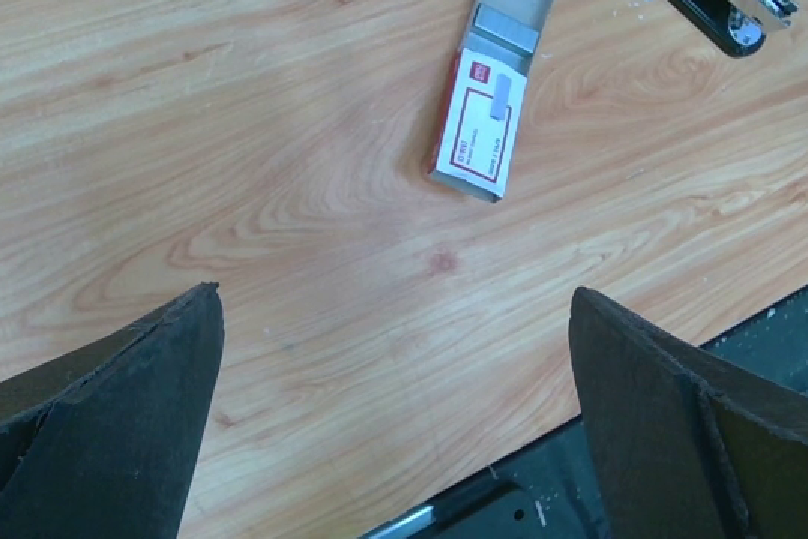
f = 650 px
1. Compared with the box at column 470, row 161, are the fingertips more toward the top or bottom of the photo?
bottom
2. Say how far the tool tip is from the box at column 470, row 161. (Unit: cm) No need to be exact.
17
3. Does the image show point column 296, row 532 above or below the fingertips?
below
